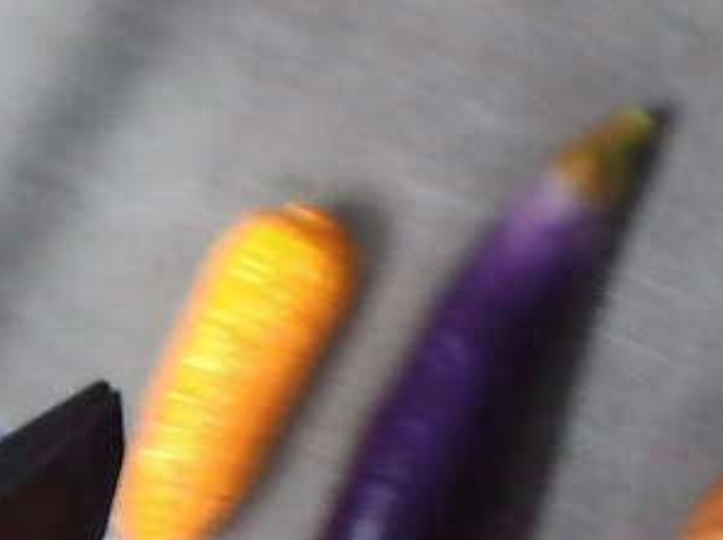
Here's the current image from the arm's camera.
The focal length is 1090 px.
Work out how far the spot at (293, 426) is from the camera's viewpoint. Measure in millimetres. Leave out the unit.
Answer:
412
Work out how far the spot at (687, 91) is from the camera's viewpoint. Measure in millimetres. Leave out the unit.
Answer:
340
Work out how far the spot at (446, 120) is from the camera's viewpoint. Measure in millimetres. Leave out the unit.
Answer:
396
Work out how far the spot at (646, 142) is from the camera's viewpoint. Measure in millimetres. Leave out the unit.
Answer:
346
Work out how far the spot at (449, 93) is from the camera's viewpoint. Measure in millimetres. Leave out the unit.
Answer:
398
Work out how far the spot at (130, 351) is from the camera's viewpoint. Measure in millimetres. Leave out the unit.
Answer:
473
